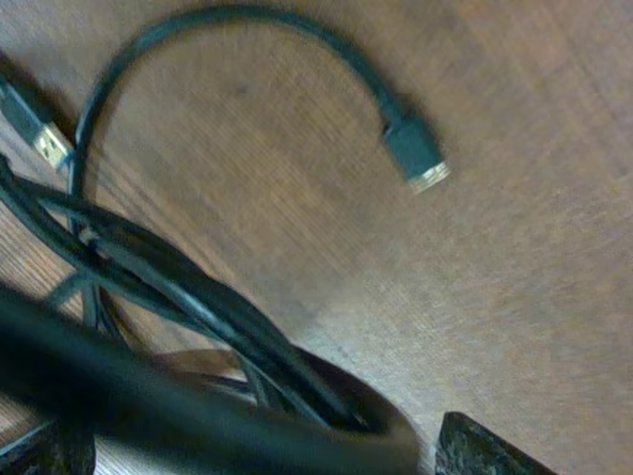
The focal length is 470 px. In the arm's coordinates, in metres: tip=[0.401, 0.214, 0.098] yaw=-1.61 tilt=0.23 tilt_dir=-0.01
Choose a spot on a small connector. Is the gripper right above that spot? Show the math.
Small connector: pixel (408, 136)
Going straight down, the gripper lands at: (269, 296)
Gap right in the picture: about 0.051 m
Gap up in the picture: about 0.064 m
Picture right, in the arm's axes = (cos(yaw), sin(yaw)) = (cos(-1.61), sin(-1.61)) = (-0.039, -0.999)
Picture up, in the arm's axes = (-sin(yaw), cos(yaw)) = (0.999, -0.039)
Move = gap right * picture right + gap up * picture up = 0.051 * (-0.039, -0.999) + 0.064 * (0.999, -0.039) = (0.062, -0.053) m
Target = tip + move = (0.401, 0.214) + (0.062, -0.053) = (0.463, 0.161) m
Distance to move = sqrt(0.062^2 + (-0.053)^2) = 0.082 m
Lined up (within 0.02 m)? 0.082 >= 0.02, so no
